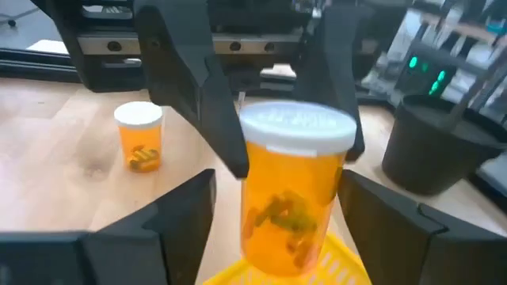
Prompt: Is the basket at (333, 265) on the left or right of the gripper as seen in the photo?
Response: right

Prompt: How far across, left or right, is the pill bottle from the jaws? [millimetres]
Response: right: 5 millimetres

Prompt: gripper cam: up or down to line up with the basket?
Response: down

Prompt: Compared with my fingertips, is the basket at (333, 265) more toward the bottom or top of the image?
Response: bottom

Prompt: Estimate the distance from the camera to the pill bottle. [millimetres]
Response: around 96 millimetres

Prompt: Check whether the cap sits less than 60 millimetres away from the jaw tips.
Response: yes

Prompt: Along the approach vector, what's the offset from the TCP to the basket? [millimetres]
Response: around 48 millimetres

